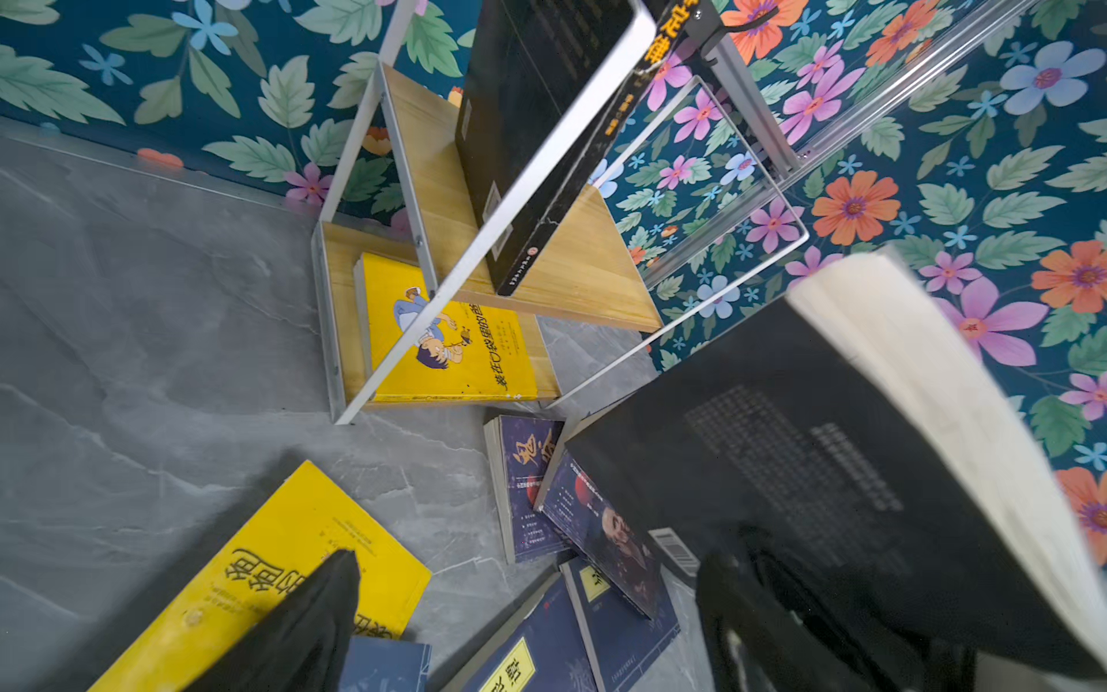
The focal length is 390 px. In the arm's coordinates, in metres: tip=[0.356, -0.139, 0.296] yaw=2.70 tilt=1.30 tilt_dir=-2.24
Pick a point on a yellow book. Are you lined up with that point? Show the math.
Yellow book: at (467, 361)
Where the gripper would land, going straight down: (253, 680)
Gap right in the picture: about 0.088 m
Gap up in the picture: about 0.258 m
Picture right, in the arm's axes = (cos(yaw), sin(yaw)) = (cos(2.70), sin(2.70)) = (-0.904, 0.427)
Picture up, in the arm's axes = (-sin(yaw), cos(yaw)) = (-0.427, -0.904)
Move = gap right * picture right + gap up * picture up = 0.088 * (-0.904, 0.427) + 0.258 * (-0.427, -0.904) = (-0.190, -0.196) m
New position = tip + move = (0.356, -0.139) + (-0.190, -0.196) = (0.166, -0.335) m
Distance to move = sqrt((-0.190)^2 + (-0.196)^2) = 0.273 m
Lined up (within 0.02 m)? 0.273 >= 0.02, so no
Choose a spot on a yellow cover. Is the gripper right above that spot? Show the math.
Yellow cover: at (309, 522)
Where the gripper would land, going straight down: (253, 680)
Gap right in the picture: about -0.004 m
Gap up in the picture: about 0.086 m
Picture right, in the arm's axes = (cos(yaw), sin(yaw)) = (cos(2.70), sin(2.70)) = (-0.904, 0.427)
Picture up, in the arm's axes = (-sin(yaw), cos(yaw)) = (-0.427, -0.904)
Move = gap right * picture right + gap up * picture up = -0.004 * (-0.904, 0.427) + 0.086 * (-0.427, -0.904) = (-0.033, -0.079) m
New position = tip + move = (0.356, -0.139) + (-0.033, -0.079) = (0.323, -0.218) m
Distance to move = sqrt((-0.033)^2 + (-0.079)^2) = 0.086 m
Lined up (within 0.02 m)? 0.086 >= 0.02, so no
